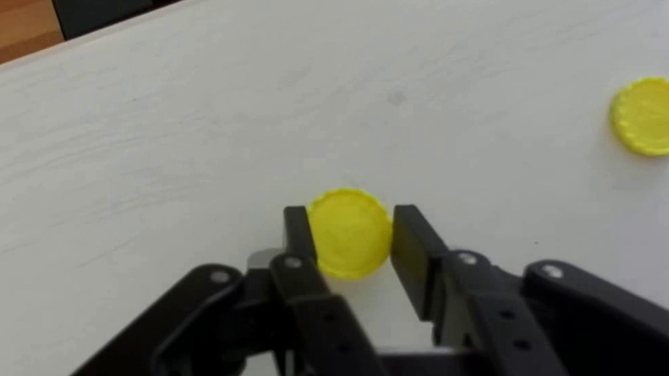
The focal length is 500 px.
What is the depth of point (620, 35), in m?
0.21
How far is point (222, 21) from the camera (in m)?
0.20
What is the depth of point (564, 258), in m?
0.20
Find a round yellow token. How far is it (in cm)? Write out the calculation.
Pixel: (652, 107)
Endpoints: (652, 77), (652, 155)
Apparent span = 155 - 77 = 78 px
Real span ≈ 3.2 cm
Distance = focal length · real span / apparent span = 500 · 3.2 / 78 = 20.5 cm
